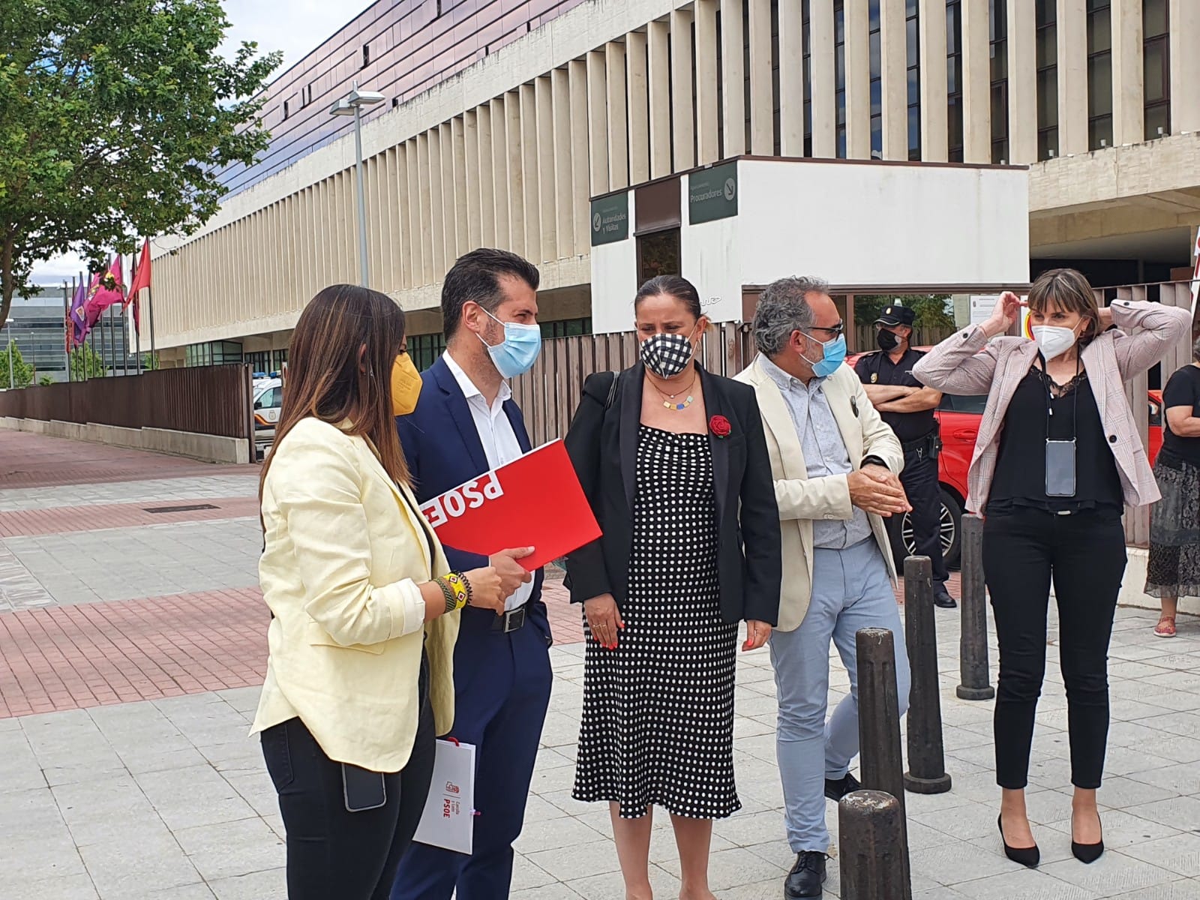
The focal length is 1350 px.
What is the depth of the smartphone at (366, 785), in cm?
271.1
